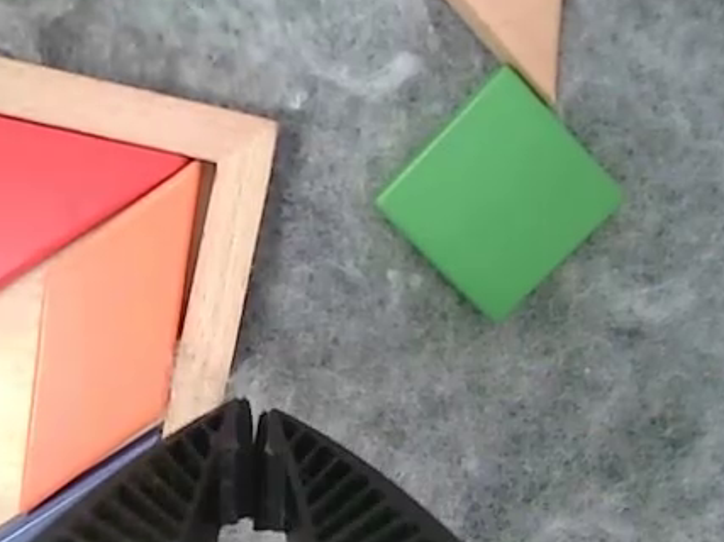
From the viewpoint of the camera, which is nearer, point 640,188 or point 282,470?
point 282,470

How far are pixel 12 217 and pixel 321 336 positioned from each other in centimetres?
6.4

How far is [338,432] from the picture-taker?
161mm

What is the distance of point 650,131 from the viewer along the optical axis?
16.4cm

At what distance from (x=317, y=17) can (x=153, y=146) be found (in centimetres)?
4.1

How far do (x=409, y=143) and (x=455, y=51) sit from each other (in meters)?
0.020

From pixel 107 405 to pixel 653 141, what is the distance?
4.77 inches

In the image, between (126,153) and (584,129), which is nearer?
(126,153)

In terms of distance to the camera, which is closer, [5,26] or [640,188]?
[5,26]

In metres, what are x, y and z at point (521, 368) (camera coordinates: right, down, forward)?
(0.033, 0.021, 0.166)

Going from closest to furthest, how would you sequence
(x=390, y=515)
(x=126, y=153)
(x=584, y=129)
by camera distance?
(x=390, y=515) → (x=126, y=153) → (x=584, y=129)

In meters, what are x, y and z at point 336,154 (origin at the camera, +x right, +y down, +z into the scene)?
(-0.005, -0.023, 0.155)

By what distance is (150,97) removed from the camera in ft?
0.456

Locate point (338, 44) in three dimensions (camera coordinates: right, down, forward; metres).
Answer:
(-0.005, -0.044, 0.152)

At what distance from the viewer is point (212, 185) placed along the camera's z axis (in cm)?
14.4

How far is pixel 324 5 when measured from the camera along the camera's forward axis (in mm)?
151

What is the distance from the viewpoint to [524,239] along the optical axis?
0.155m

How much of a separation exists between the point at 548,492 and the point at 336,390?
2.03 inches

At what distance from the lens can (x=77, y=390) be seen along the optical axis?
14.2cm

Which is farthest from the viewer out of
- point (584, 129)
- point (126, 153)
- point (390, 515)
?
point (584, 129)

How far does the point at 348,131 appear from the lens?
0.507ft

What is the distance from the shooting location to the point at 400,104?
155 mm
